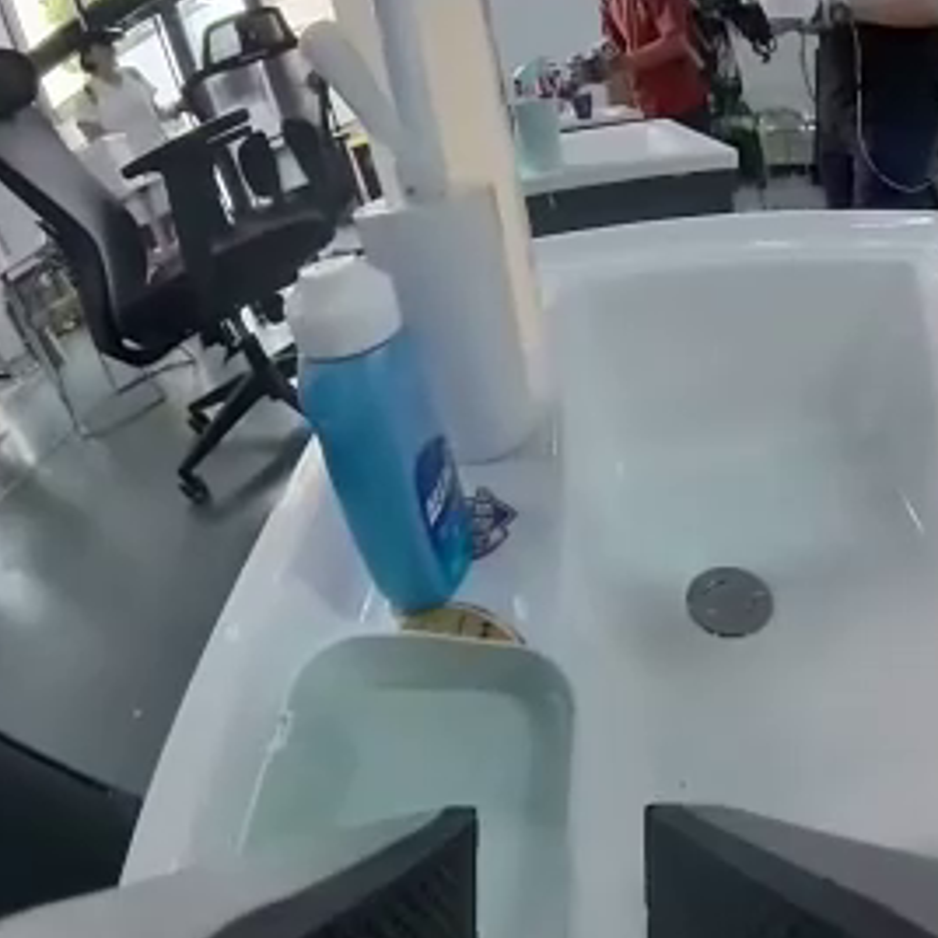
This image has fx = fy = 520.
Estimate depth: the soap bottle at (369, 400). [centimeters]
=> 12.6
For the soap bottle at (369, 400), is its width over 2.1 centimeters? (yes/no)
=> Yes
